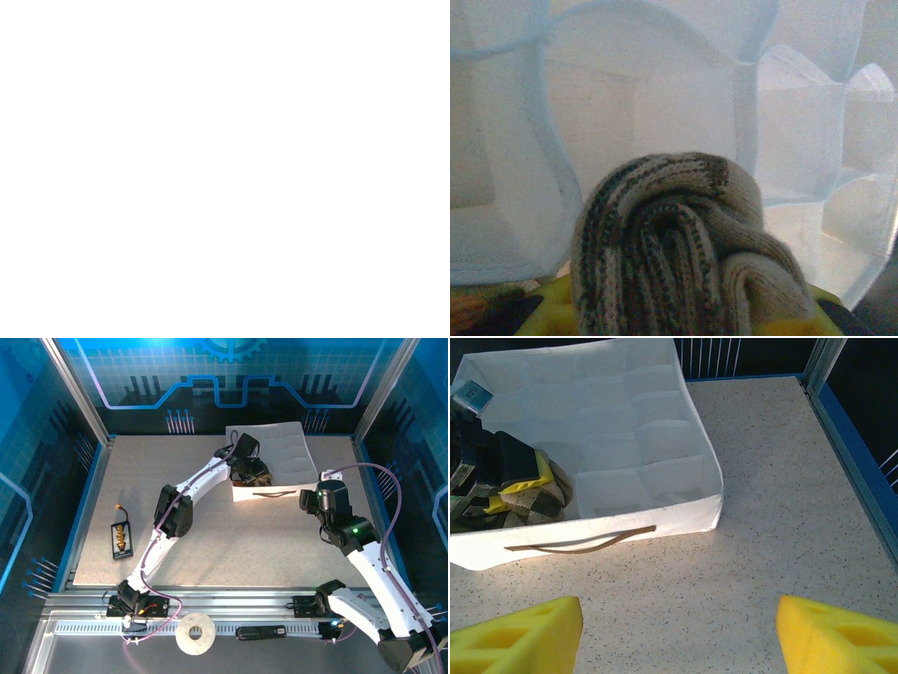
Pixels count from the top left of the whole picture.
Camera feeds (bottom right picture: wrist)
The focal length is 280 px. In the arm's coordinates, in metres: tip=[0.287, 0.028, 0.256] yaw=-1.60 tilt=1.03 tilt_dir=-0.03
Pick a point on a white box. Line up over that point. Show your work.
White box: pixel (660, 521)
Spot straight below the gripper: (678, 660)
Gap right in the picture: about -0.019 m
Gap up in the picture: about 0.132 m
Picture right, in the arm's axes = (cos(yaw), sin(yaw)) = (cos(-1.60), sin(-1.60)) = (-0.029, -1.000)
Picture up, in the arm's axes = (-sin(yaw), cos(yaw)) = (1.000, -0.029)
Move = gap right * picture right + gap up * picture up = -0.019 * (-0.029, -1.000) + 0.132 * (1.000, -0.029) = (0.133, 0.015) m
New position = tip + move = (0.287, 0.028) + (0.133, 0.015) = (0.420, 0.043) m
Distance to move = sqrt(0.133^2 + 0.015^2) = 0.134 m
Lined up before the move (within 0.02 m)? 0.134 >= 0.02, so no
